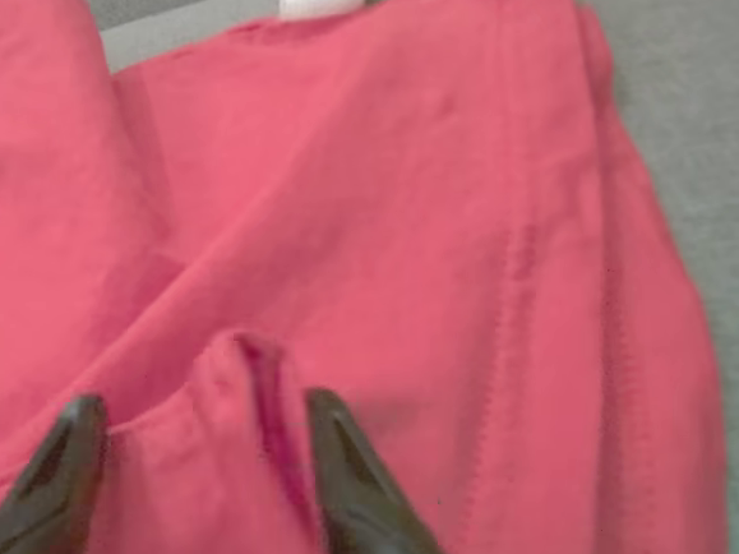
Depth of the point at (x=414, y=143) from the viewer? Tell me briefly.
The point at (x=414, y=143) sits about 15.3 centimeters away.
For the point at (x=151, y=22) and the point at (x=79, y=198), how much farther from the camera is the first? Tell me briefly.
The point at (x=151, y=22) is farther by 11.4 centimeters.
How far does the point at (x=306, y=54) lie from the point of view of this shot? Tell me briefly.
I'd estimate 19.6 centimeters.
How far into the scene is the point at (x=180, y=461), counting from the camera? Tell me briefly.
Around 9.7 centimeters.
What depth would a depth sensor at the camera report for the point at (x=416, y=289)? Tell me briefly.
Looks like 12.6 centimeters.
